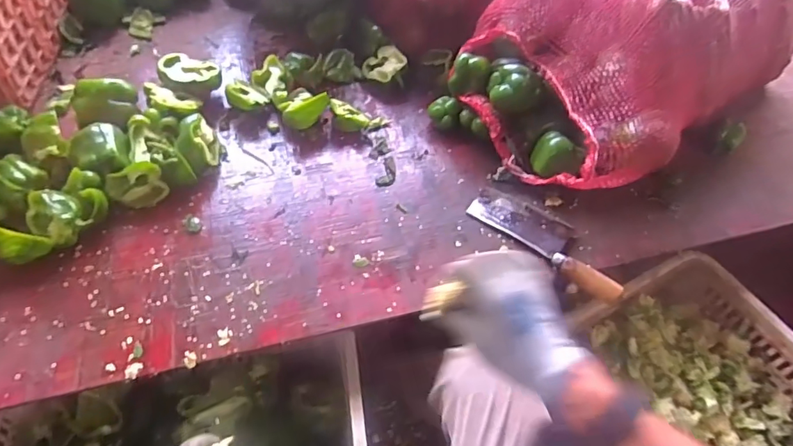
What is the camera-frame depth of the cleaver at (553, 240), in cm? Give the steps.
Opposite edges: (479, 193), (623, 291)
Real size across the view: about 26.6 cm
Size in pixels = sqrt((623 - 479)^2 + (291 - 193)^2) = 174 px
Focal length: about 500 px
Distance = focal length * real size / size in pixels = 500 * 26.6 / 174 = 76.4 cm
